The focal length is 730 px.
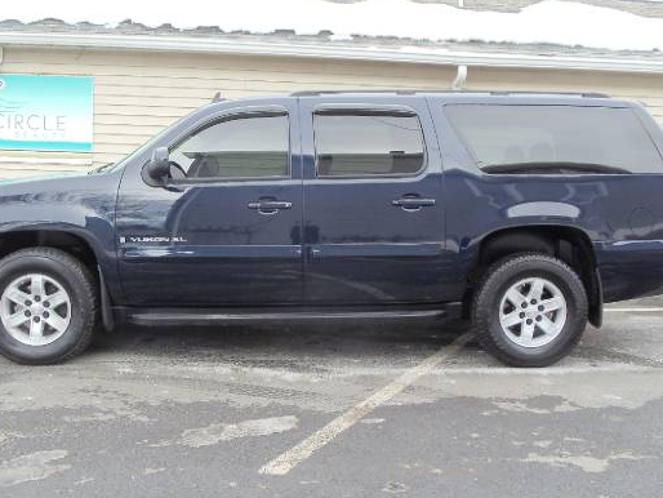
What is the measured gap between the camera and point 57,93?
332 inches

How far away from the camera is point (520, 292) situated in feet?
17.2

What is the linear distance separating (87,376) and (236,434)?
1521mm

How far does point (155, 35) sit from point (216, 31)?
0.75 m

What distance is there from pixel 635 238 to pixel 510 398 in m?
1.56

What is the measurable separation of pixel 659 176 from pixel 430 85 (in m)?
4.01

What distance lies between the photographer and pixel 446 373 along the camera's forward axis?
5.12 metres

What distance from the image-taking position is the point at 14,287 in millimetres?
5035

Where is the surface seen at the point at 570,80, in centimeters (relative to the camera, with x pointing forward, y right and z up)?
(882, 289, 203)

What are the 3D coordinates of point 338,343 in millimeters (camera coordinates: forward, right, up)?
(5903, 57, -769)

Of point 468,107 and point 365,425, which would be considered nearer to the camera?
point 365,425

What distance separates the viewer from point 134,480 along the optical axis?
3356 mm

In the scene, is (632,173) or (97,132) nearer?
(632,173)

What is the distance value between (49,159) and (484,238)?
5619 millimetres

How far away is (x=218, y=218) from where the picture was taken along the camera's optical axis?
4991 millimetres

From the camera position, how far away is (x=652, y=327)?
267 inches

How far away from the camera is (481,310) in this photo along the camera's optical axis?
517 cm

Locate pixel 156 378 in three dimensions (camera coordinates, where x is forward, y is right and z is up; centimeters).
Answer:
(489, -118, -88)

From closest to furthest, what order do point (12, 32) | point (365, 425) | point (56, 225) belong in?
point (365, 425) → point (56, 225) → point (12, 32)

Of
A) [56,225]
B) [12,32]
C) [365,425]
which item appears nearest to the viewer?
[365,425]

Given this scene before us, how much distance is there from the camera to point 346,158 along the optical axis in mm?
5107

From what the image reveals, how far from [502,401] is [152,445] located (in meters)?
2.14
